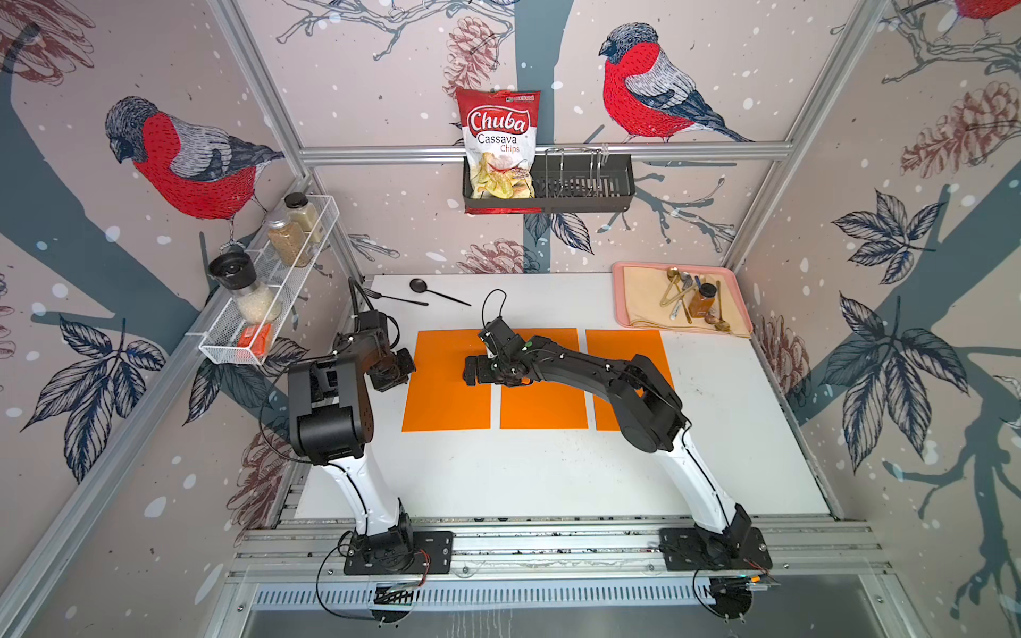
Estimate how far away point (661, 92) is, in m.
0.881
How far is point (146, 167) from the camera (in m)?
0.595
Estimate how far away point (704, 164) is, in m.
1.022
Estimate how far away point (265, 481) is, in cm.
83.5
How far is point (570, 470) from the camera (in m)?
0.851
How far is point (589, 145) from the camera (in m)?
0.971
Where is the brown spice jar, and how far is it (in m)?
(286, 238), 0.763 m
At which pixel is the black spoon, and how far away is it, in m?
(418, 285), 1.187 m
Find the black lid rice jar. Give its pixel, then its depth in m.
(235, 272), 0.643 m
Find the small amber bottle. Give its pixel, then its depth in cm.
(701, 303), 106.9 cm
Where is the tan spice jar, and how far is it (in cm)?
(301, 210), 81.5 cm
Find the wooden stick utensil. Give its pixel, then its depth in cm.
(720, 317), 110.6 cm
